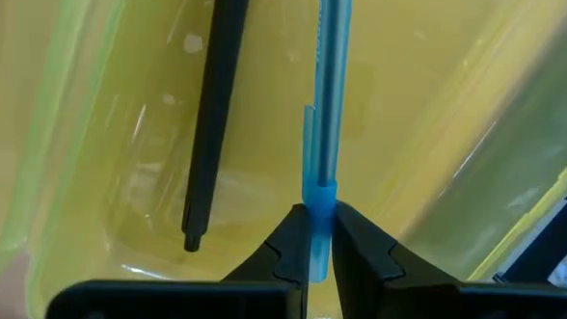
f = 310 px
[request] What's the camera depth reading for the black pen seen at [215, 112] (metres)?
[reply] approximately 0.105 m
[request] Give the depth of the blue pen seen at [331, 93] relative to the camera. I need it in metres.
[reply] approximately 0.090 m
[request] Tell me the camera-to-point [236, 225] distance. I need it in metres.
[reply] approximately 0.133 m
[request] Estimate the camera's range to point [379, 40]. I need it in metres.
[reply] approximately 0.117 m
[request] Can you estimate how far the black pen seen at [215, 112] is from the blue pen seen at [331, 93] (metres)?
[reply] approximately 0.040 m
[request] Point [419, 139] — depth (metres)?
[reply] approximately 0.141 m
